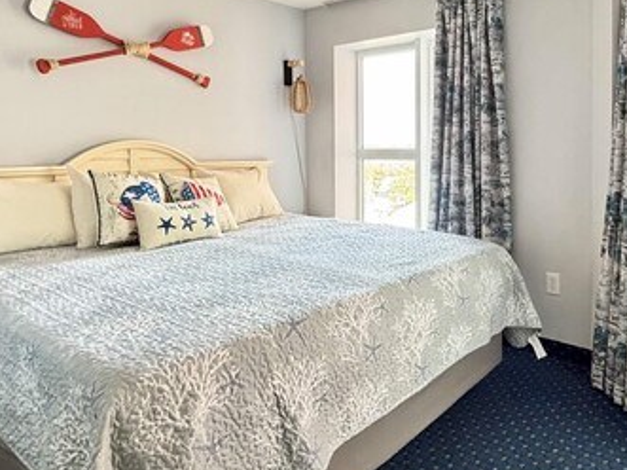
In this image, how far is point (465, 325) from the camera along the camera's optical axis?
7.00 ft

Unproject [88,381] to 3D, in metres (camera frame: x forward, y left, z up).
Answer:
(1.32, 0.49, -0.32)

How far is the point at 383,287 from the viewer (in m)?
1.82

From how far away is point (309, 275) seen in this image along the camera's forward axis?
1.98 m

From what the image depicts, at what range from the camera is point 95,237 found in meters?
2.72

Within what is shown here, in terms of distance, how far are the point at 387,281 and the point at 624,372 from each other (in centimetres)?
123

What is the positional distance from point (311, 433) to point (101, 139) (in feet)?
7.58

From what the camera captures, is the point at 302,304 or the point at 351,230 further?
the point at 351,230

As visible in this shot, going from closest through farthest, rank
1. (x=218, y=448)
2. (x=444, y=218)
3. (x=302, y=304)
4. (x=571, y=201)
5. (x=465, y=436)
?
(x=218, y=448)
(x=302, y=304)
(x=465, y=436)
(x=571, y=201)
(x=444, y=218)

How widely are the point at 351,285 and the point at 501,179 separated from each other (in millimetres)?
1455

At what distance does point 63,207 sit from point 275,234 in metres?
1.04

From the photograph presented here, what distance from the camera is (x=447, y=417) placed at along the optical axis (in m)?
2.23

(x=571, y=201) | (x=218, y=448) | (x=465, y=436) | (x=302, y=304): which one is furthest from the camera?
(x=571, y=201)

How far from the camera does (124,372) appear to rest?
1292 millimetres

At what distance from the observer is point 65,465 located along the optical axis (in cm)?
134

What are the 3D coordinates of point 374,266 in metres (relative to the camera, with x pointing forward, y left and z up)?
(2.08, -0.27, -0.12)

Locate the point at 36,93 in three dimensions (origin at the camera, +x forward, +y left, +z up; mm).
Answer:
(2865, 1438, 787)

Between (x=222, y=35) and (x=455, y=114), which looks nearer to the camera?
(x=455, y=114)

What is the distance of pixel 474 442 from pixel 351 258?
89cm

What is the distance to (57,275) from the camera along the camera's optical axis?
7.06 feet

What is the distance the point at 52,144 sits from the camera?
2951 mm

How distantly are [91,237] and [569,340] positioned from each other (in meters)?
2.60

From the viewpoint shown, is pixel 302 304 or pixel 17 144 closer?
pixel 302 304
